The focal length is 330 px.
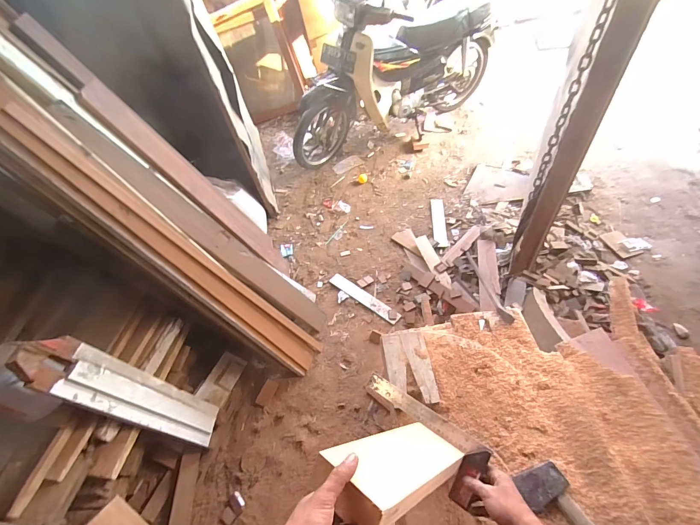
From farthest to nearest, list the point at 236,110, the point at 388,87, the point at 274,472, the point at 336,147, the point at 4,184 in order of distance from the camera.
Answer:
the point at 336,147, the point at 388,87, the point at 236,110, the point at 274,472, the point at 4,184

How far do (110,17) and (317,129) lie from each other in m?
1.20

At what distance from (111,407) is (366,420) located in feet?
3.05

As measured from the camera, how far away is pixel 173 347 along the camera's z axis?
4.458 ft

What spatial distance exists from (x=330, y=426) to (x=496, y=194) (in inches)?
69.74

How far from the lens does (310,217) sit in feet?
7.49

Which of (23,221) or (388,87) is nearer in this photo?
(23,221)

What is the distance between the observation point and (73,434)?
1079 mm

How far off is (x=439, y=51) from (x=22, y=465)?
296.0 cm

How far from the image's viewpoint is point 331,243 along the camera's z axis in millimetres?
2088

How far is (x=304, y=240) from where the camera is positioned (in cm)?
213.6

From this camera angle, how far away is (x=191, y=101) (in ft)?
6.42

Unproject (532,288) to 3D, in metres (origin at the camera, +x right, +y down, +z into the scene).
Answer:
(0.891, 0.128, 1.607)

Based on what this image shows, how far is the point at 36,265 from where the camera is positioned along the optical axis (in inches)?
48.53

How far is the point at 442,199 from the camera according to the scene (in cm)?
223.1

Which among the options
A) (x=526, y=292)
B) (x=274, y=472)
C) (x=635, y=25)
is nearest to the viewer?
(x=635, y=25)

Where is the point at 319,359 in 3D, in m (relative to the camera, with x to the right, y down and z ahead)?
(-0.150, 0.472, 1.596)

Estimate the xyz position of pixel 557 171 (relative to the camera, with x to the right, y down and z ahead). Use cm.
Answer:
(72.1, -31.6, 114.4)

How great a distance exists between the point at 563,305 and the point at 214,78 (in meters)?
1.97

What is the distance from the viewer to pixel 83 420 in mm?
1087

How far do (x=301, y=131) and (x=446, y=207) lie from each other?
3.576 ft

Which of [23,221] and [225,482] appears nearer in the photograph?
[23,221]

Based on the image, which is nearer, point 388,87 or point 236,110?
point 236,110
